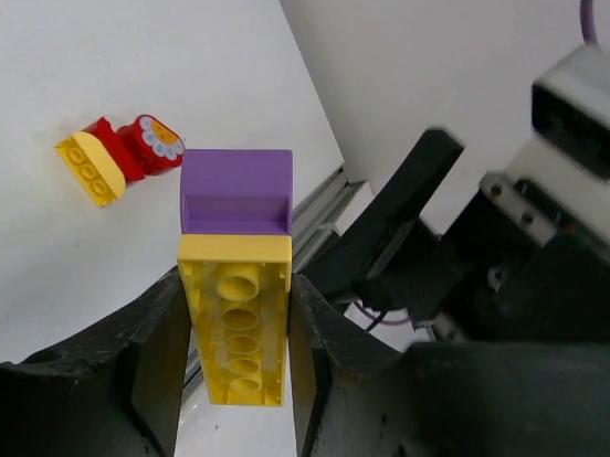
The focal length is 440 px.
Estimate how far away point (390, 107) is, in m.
0.768
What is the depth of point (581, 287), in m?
0.176
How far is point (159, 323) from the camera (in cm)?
9.6
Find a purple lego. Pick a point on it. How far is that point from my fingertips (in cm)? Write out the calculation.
Where the fingertips would meet: at (238, 280), depth ~ 14.9 cm
Purple lego: at (235, 191), depth ~ 12.1 cm
Forward = object depth - fingertip depth = 12.1 - 14.9 = -2.8 cm
Right of the fingertips ~ 0.0 cm
Down from the fingertips ~ -2.8 cm
Total distance = sqrt(forward**2 + right**2 + down**2) = sqrt((-2.8)**2 + 0.0**2 + (-2.8)**2) = 4.0 cm
